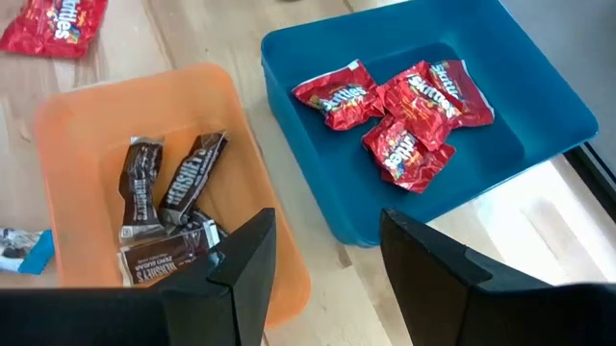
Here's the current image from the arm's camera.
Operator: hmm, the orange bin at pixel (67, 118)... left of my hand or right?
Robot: Left
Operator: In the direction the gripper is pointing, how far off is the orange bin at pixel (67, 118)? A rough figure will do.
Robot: 0.12 metres
